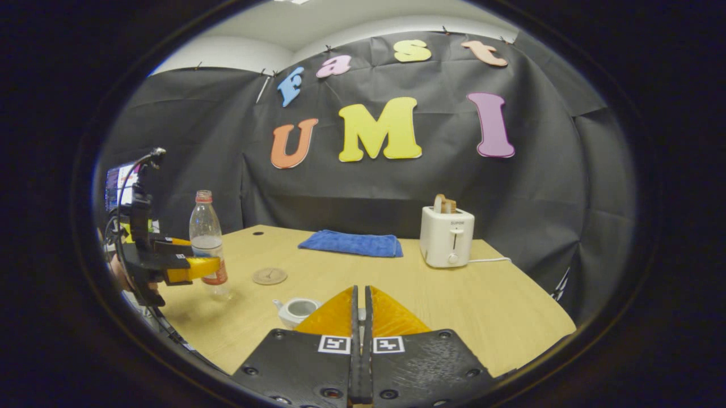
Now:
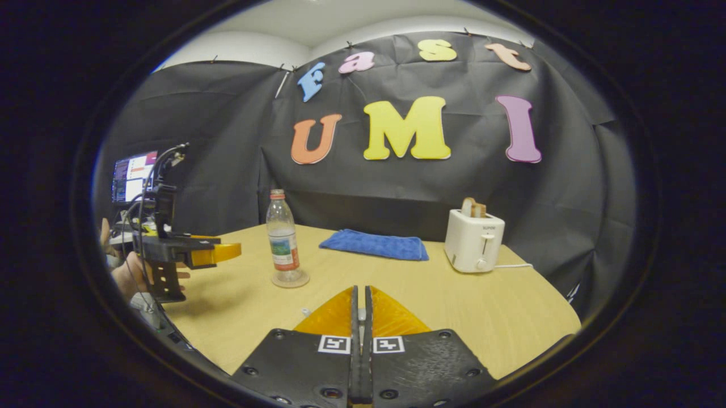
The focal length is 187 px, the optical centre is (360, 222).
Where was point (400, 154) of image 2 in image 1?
[373, 155]
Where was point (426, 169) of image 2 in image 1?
[399, 169]
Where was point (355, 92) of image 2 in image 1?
[331, 96]
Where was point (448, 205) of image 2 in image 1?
[422, 202]
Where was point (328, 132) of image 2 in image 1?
[305, 136]
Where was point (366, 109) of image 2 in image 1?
[341, 112]
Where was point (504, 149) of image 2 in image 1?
[475, 145]
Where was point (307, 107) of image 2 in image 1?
[286, 112]
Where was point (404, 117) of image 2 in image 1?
[376, 118]
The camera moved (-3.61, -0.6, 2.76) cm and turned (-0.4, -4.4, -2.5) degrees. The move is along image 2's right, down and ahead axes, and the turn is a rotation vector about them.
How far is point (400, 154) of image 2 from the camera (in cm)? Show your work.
Same point in image 1: (373, 155)
Lens distortion: too large to triangulate
Estimated depth: about 70.0 cm
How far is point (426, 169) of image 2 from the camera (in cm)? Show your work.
Same point in image 1: (399, 169)
Lens distortion: too large to triangulate
Estimated depth: about 65.8 cm
